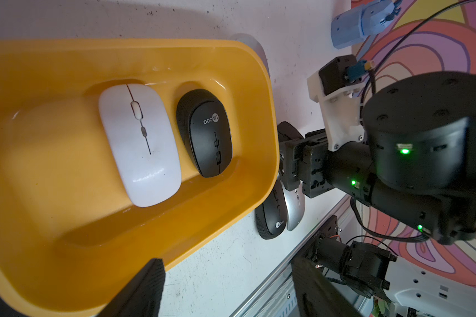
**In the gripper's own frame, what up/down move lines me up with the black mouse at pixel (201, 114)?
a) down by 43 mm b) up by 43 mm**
b

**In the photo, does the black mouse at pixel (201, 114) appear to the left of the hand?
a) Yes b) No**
a

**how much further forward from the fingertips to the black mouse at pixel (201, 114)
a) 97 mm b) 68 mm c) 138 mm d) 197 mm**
c

